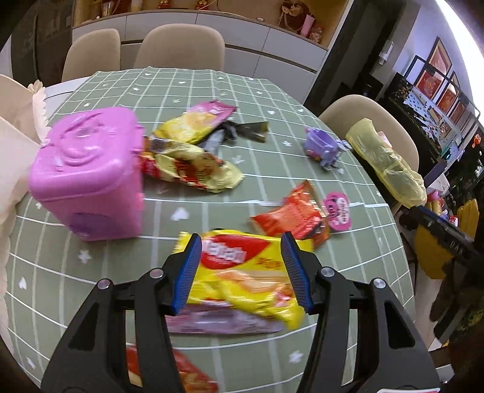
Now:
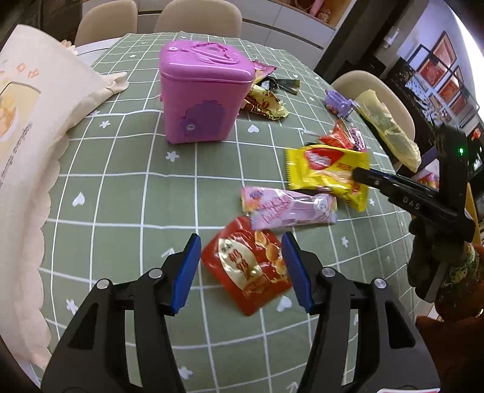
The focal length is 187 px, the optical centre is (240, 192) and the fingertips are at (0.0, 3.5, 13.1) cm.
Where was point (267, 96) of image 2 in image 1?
[207, 160]
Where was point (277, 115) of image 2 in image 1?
[220, 187]
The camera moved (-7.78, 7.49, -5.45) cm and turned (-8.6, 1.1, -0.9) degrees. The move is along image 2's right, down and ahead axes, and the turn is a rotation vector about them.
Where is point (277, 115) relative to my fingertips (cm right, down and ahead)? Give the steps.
In image 1: (220, 187)
Lens distortion: small
With the camera's turn undone = (220, 187) rotated by (8.6, -1.1, 0.9) degrees = (216, 158)
Parallax in x = 216 - 277 = -61 px
Pixels from centre = 216 - 240 = -24 px
Depth = (focal length * move right - pixels from centre * move ahead) / parallax = (187 * (-7.78) - (-24) * (-5.45)) / (-61) = (-1454.86 - 130.8) / (-61) = -1585.66 / (-61) = 26.0 cm
Right of the camera: about 5.6 cm
Down from the camera: about -11.5 cm
Offset = (right, down, depth) - fingertips = (5.6, -11.5, 26.0) - (0.0, 3.5, 13.1) = (5.6, -15.0, 12.9) cm
Between the fingers? no
